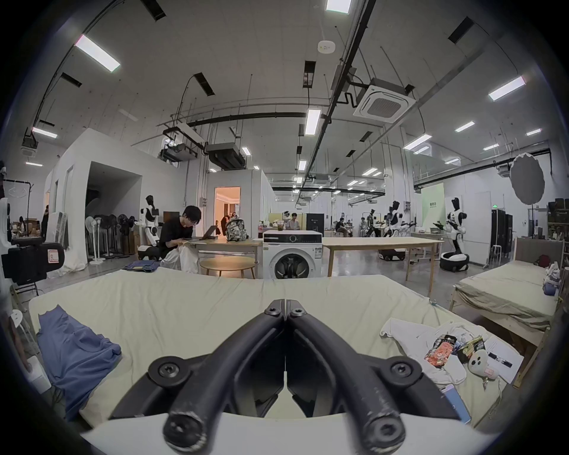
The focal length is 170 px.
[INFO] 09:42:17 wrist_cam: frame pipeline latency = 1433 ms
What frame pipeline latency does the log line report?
The log line reports a frame pipeline latency of 1433 ms.
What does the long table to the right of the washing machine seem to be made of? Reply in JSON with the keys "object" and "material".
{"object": "long table", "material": "wood"}
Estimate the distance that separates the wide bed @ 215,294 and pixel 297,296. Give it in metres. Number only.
0.44
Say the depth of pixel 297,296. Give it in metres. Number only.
0.83
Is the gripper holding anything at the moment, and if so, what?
No, it's holding nothing.
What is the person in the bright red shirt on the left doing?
Their shirt is black; they're looking down.
